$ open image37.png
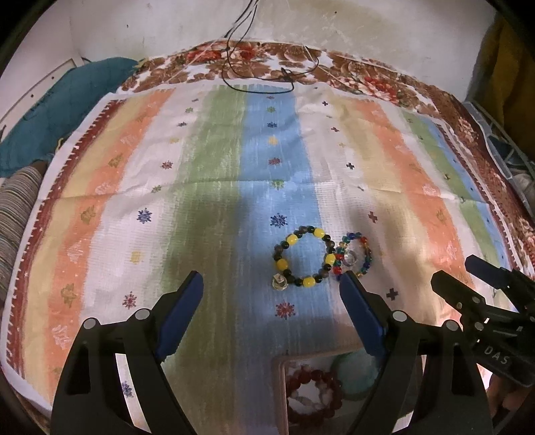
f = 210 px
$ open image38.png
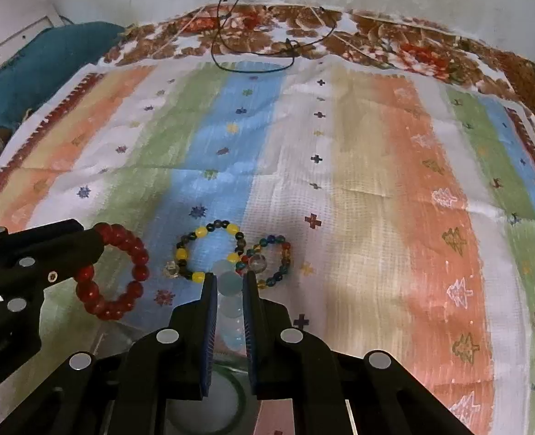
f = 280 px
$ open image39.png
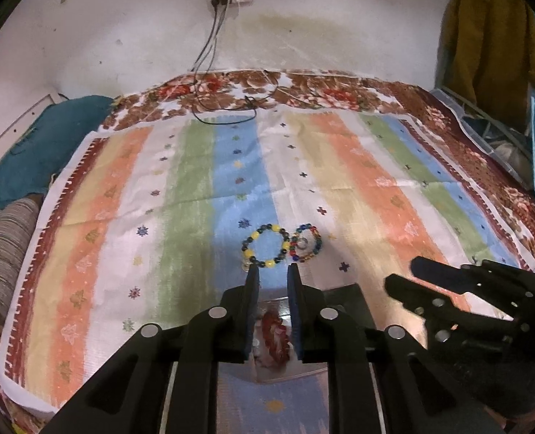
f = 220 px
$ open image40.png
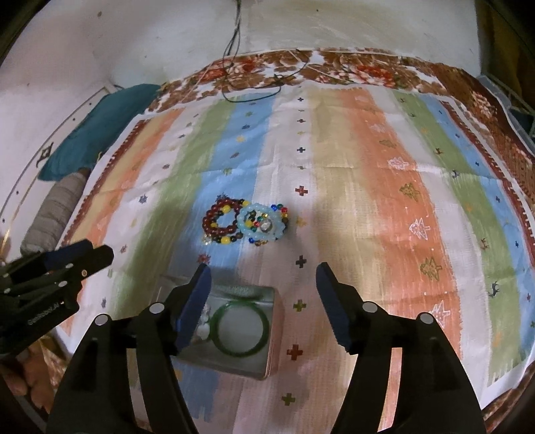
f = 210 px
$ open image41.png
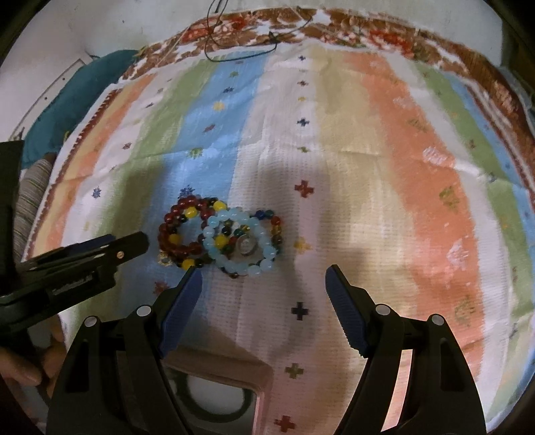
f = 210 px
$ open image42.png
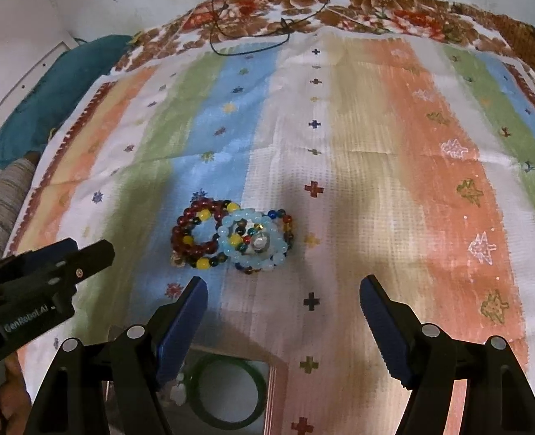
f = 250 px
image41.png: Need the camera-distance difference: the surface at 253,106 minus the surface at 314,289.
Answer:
11.8cm.
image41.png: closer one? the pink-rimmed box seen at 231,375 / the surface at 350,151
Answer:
The pink-rimmed box seen at 231,375.
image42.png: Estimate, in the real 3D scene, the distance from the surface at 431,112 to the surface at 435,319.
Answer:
29.1cm.
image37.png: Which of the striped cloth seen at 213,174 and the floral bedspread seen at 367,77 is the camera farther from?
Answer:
The floral bedspread.
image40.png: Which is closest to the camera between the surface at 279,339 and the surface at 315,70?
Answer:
The surface at 279,339.
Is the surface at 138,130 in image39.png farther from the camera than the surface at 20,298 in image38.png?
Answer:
Yes.
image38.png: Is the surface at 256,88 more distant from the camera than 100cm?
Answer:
No.
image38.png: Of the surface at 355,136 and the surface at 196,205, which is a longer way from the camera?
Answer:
The surface at 355,136.
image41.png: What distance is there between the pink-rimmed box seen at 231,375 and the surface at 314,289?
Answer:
9.6cm.
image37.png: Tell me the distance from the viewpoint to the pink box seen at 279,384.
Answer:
16.3cm.
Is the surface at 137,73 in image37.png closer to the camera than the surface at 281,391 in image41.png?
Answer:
No.
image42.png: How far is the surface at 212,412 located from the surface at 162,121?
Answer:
43.5cm.
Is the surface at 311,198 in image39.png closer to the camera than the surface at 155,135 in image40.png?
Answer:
Yes.
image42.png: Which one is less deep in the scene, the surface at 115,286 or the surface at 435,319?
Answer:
The surface at 435,319.
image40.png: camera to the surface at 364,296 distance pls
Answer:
21.3cm.
